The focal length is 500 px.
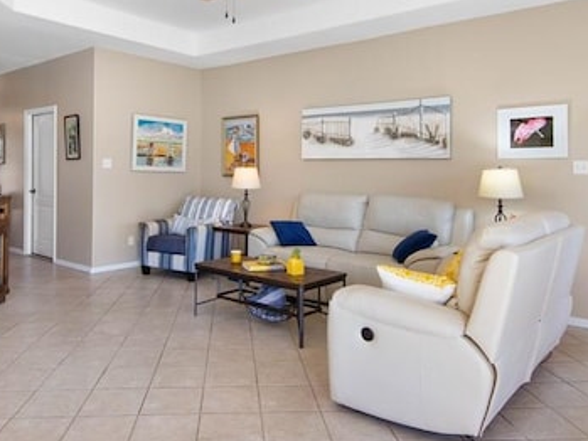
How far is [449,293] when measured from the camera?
230cm

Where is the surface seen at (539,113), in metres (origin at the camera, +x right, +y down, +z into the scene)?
(1.96, -0.86, 4.06)

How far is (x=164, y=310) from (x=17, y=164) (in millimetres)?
3866

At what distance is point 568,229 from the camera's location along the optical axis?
2639 mm

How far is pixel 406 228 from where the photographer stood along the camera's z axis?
4518mm

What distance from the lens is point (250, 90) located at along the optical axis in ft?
19.6

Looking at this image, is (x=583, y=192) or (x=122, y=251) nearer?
(x=583, y=192)

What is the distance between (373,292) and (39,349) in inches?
89.1

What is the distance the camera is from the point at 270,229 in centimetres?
506

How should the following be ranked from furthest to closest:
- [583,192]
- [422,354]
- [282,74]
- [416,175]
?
[282,74] → [416,175] → [583,192] → [422,354]

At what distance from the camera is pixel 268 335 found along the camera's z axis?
3.59 m

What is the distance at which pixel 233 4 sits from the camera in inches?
188

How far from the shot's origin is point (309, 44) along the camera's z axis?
5266 millimetres

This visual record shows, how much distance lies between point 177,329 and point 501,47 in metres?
3.48

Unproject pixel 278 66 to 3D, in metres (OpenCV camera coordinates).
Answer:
(-0.18, -1.78, 5.70)

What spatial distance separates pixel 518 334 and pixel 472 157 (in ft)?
8.45

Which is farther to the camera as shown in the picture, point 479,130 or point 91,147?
point 91,147

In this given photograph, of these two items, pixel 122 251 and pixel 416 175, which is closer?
pixel 416 175

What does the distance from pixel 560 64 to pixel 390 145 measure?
5.14 ft

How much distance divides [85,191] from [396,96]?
3553mm

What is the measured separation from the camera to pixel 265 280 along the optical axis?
3483mm

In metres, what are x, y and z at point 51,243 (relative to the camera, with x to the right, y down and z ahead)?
(-3.09, 0.29, 6.24)

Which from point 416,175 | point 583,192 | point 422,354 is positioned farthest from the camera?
point 416,175
